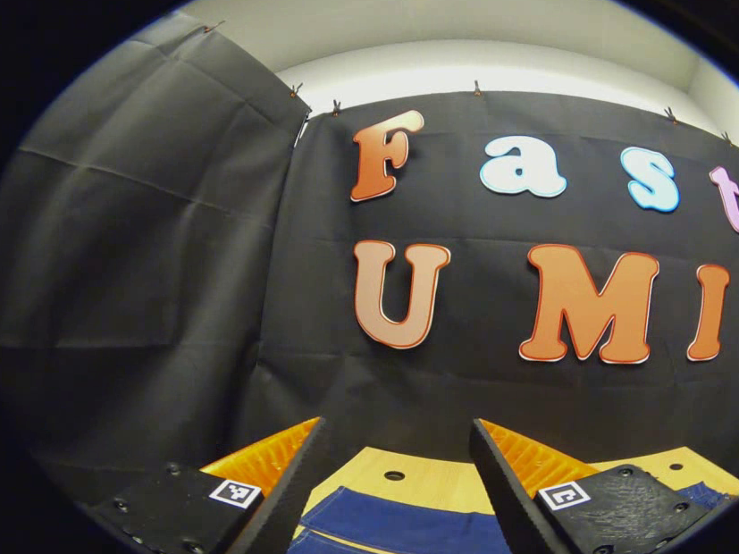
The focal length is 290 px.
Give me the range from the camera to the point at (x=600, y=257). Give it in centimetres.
Looks like 56 cm.

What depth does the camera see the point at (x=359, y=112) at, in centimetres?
It's roughly 96 cm from the lens.

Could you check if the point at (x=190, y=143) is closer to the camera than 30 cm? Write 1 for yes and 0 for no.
0

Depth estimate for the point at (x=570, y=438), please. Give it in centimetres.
Estimated at 52 cm.

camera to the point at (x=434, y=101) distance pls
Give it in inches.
33 in from the camera.

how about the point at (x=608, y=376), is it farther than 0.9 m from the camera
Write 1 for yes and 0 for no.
0

